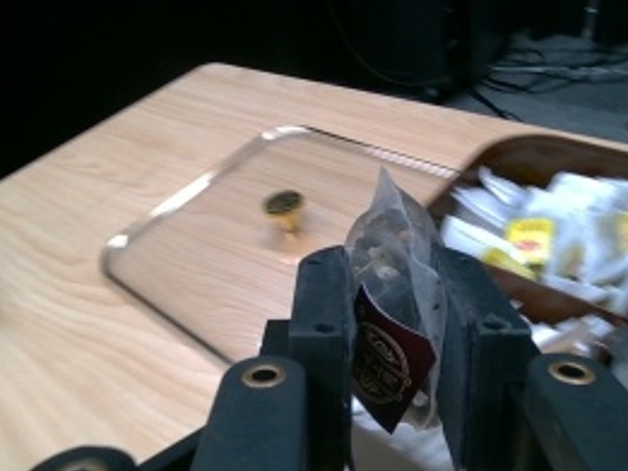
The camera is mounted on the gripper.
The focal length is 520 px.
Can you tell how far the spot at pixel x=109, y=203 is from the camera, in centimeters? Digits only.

51.7

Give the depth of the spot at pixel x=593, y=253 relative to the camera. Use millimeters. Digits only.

290

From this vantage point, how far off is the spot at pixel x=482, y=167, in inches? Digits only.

14.4

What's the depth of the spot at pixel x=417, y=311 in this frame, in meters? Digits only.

0.092

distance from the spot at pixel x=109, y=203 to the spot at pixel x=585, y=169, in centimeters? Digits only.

41.9

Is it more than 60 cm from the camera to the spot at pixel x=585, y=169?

no

